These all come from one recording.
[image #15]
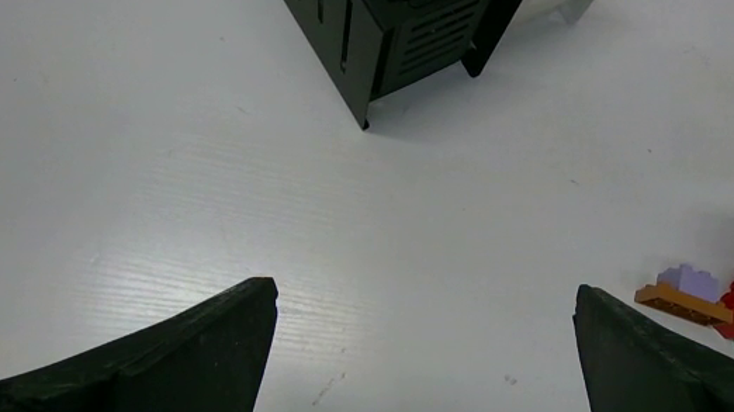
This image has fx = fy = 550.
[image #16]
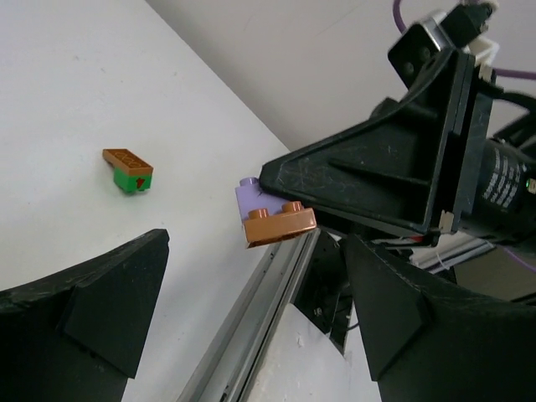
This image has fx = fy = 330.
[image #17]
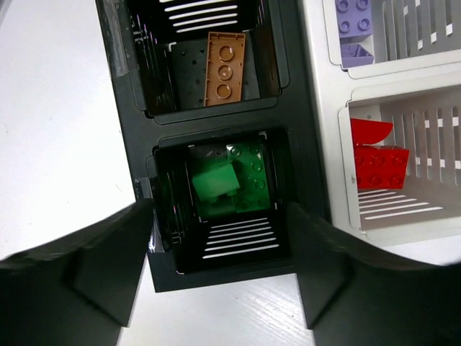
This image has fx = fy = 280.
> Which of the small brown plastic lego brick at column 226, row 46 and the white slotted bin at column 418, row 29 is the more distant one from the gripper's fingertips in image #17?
the white slotted bin
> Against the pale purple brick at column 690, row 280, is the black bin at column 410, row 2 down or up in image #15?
up
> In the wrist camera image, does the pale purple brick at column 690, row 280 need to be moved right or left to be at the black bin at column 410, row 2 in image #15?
left
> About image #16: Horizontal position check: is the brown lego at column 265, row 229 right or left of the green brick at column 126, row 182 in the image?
right
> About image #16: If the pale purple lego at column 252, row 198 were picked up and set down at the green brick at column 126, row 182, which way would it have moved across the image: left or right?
left
